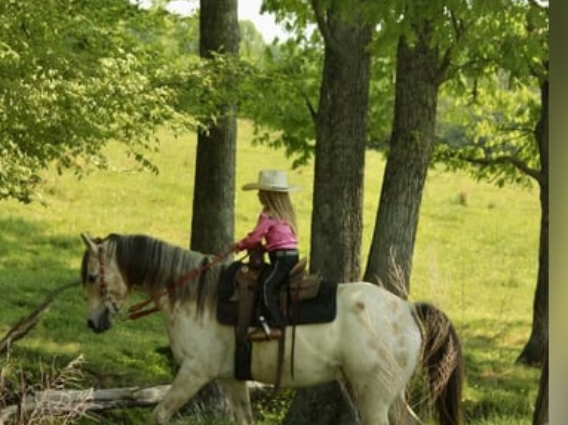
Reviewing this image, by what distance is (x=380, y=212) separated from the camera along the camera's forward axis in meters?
8.89

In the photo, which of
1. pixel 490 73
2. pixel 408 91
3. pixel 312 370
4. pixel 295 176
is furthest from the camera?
pixel 295 176

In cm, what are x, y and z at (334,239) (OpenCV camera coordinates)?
(42, 23, 822)

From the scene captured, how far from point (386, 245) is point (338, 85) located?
1.57 m

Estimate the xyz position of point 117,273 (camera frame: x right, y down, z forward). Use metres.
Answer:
(-1.22, 0.45, 7.16)

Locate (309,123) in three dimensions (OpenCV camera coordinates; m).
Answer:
(0.30, -1.07, 11.81)

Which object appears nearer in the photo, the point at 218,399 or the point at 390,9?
the point at 390,9

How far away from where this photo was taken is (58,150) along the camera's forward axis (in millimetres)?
8324

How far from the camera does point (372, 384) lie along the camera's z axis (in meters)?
6.93

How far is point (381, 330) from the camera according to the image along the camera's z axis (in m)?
6.92

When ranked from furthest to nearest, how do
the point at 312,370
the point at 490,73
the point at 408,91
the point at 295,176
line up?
the point at 295,176
the point at 490,73
the point at 408,91
the point at 312,370

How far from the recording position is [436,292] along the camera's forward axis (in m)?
3.60

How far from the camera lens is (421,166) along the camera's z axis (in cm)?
873

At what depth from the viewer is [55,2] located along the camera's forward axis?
26.5 ft

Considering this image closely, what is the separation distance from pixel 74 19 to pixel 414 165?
10.4 ft

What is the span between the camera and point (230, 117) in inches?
444

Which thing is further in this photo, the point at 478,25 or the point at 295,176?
the point at 295,176

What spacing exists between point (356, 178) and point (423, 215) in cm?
1176

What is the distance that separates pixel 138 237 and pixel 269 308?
3.68 feet

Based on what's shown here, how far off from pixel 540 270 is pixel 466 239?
7.40 m

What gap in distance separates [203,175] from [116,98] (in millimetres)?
3082

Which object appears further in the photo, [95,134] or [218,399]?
[218,399]

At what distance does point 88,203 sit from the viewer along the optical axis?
726 inches
